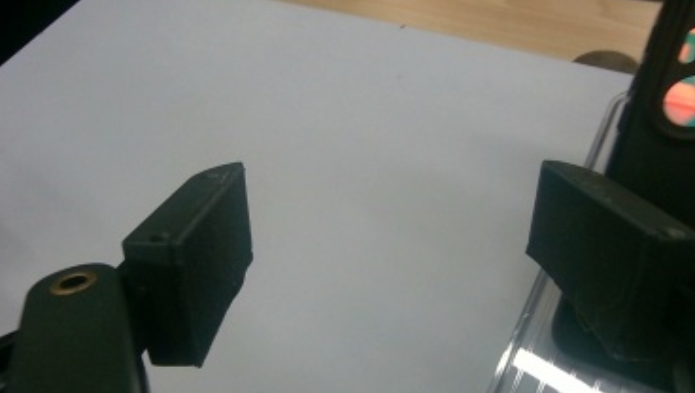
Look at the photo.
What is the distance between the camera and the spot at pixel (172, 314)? The depth is 7.3 cm.
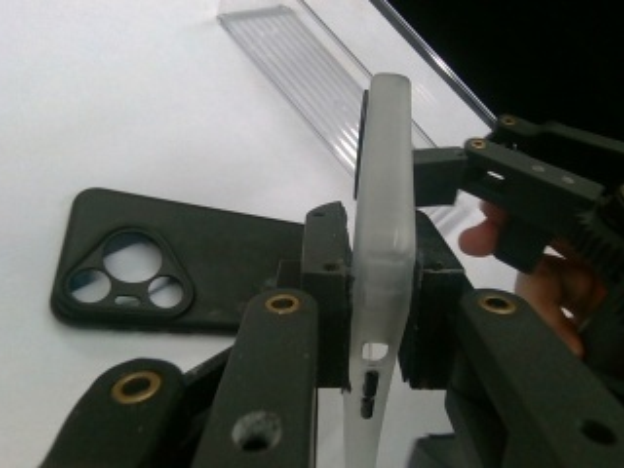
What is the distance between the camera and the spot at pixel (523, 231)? The depth is 16.3 cm.
